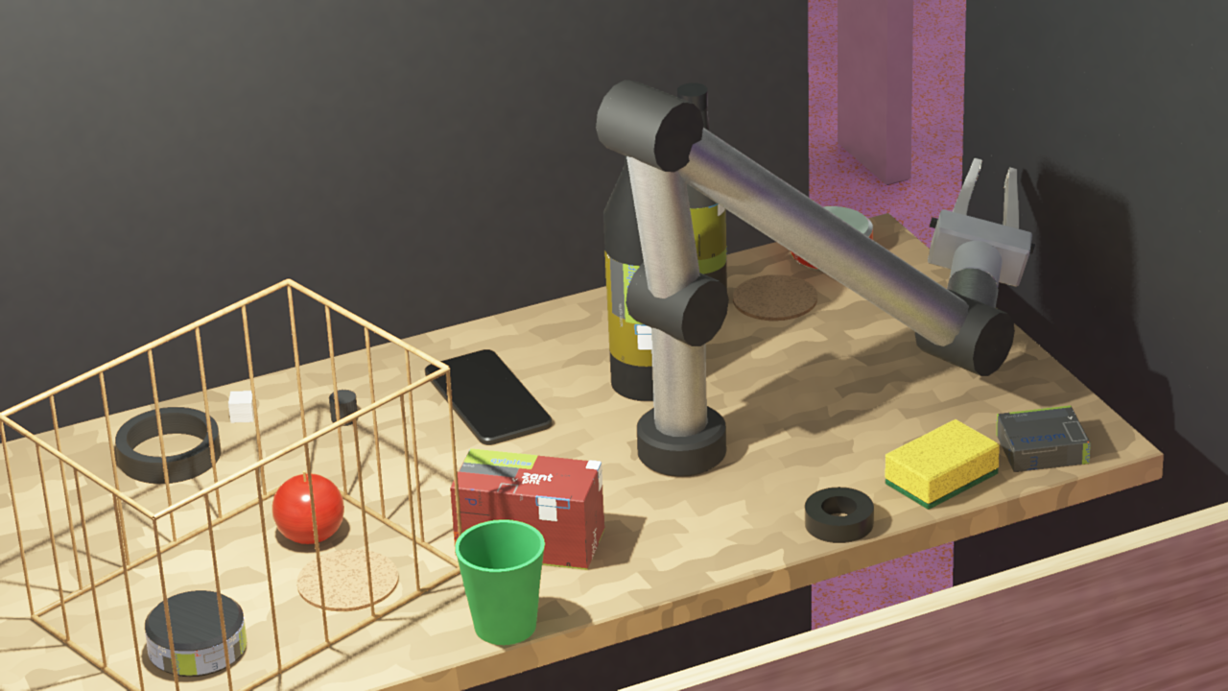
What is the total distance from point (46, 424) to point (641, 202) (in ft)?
2.652

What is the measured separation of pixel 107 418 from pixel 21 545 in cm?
13.1

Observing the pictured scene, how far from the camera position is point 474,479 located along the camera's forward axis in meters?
2.743

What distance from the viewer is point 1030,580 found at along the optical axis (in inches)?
95.72

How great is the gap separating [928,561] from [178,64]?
1344mm

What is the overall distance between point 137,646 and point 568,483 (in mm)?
408

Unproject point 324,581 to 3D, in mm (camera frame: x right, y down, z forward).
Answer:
(-255, 208, 2740)

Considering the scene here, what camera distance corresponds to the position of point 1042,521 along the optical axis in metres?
3.345

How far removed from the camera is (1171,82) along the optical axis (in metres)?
2.879

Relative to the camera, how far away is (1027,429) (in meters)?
2.870

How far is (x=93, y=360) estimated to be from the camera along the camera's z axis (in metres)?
3.200

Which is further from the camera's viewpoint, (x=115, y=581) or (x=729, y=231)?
(x=729, y=231)

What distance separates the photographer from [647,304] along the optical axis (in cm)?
279.8

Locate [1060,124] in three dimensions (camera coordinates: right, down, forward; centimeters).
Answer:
(44.5, -22.0, 309.3)

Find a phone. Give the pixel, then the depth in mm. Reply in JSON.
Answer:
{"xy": [490, 397], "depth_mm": 2983}

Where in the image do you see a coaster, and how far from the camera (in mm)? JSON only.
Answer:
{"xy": [775, 297], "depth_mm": 3133}

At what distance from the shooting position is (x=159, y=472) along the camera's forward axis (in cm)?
288.3

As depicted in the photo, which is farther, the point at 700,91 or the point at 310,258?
the point at 310,258

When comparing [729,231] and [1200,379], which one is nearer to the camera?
[1200,379]
